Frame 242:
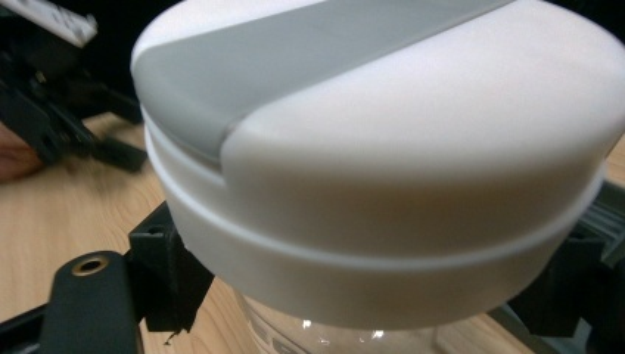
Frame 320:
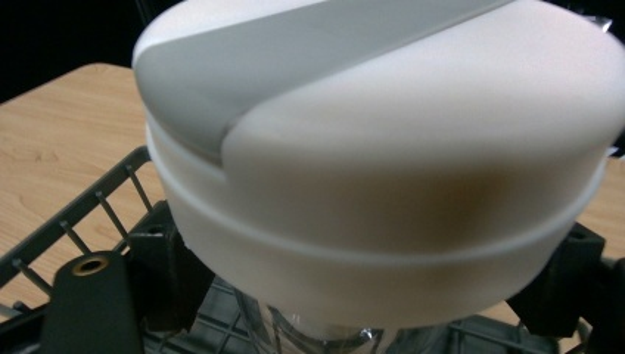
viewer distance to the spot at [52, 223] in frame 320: 13.4 cm
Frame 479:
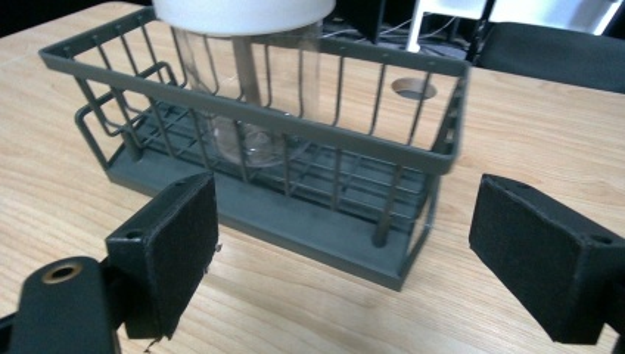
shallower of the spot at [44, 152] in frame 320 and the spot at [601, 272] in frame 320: The spot at [601, 272] in frame 320
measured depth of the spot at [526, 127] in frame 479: 30.9 cm
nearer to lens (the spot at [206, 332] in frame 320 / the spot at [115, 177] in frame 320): The spot at [115, 177] in frame 320
